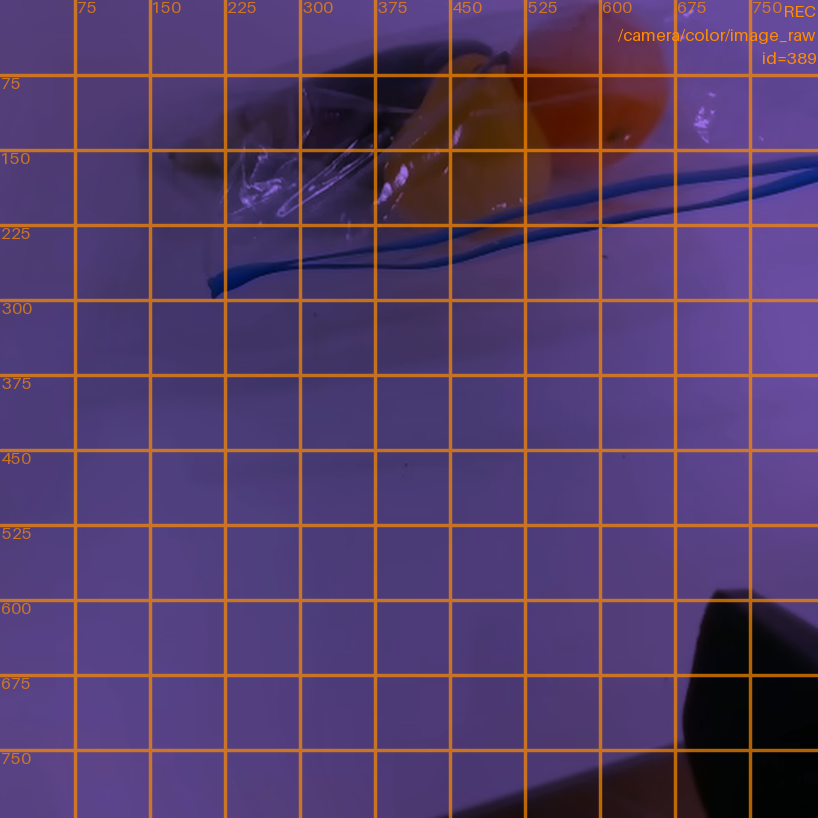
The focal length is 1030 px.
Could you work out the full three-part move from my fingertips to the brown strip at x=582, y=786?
9.3cm right / 16.4cm down / 15.8cm forward
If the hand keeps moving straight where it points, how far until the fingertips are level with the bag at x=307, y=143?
42.5cm
